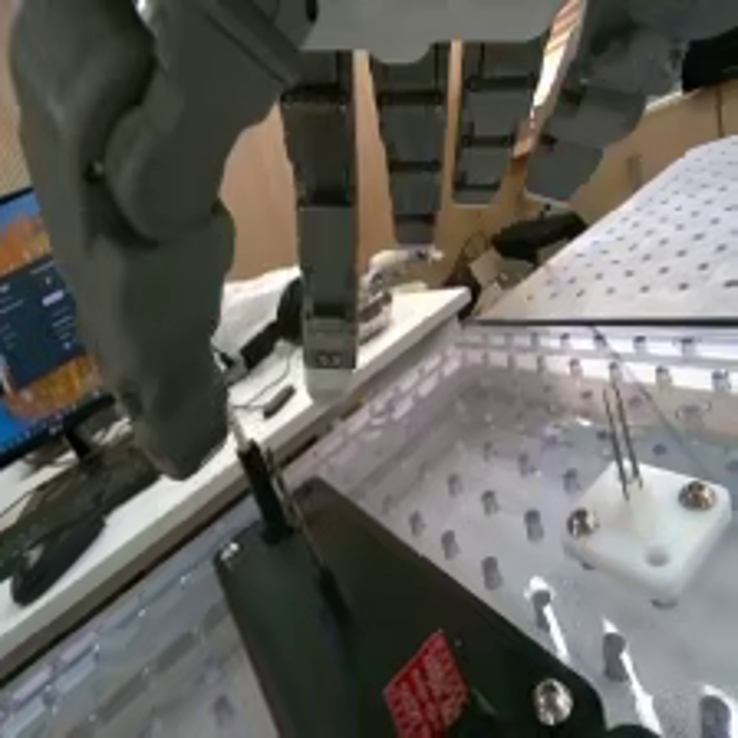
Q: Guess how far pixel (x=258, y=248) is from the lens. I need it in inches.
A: 104.1 in
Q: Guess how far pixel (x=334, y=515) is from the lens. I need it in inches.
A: 9.1 in
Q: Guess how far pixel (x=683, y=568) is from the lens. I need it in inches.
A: 5.2 in
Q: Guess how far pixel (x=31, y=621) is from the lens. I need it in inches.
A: 19.3 in
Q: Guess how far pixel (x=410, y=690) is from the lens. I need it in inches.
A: 4.5 in
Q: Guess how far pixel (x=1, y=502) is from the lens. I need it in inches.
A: 36.6 in
